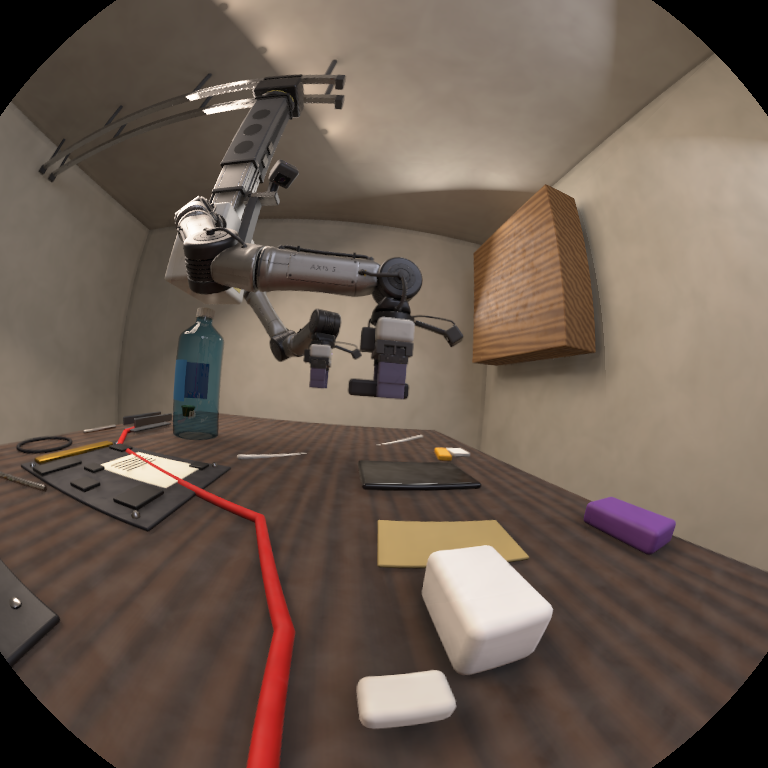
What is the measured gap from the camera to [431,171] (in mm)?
1779

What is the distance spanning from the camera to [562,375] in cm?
169.2

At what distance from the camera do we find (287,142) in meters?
1.455

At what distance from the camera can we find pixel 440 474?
2.343ft

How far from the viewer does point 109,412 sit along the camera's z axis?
82.72 inches

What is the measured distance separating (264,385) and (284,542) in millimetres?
2414

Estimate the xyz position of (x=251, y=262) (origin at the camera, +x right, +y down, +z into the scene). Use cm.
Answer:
(-19.4, -17.8, 35.6)

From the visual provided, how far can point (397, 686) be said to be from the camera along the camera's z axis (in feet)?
0.340

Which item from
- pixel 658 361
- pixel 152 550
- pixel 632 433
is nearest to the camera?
pixel 152 550

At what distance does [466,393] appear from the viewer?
2811 mm

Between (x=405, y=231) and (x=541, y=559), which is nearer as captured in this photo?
(x=541, y=559)

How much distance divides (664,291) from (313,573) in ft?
5.657

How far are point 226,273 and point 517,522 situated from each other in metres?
0.662

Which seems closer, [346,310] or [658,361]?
[658,361]

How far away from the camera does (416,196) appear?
214.4 centimetres

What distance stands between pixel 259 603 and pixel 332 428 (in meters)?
1.299

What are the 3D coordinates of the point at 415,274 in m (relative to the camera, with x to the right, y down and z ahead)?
(0.049, -0.169, 0.412)

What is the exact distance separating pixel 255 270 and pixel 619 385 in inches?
67.50

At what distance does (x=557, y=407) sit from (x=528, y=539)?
1664 millimetres

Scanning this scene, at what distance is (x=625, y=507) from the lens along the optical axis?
352 mm

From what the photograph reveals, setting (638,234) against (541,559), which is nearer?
(541,559)

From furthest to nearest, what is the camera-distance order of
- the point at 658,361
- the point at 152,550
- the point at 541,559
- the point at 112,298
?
the point at 112,298
the point at 658,361
the point at 541,559
the point at 152,550

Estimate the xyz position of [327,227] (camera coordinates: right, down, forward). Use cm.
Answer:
(-59.6, -165.1, 262.5)
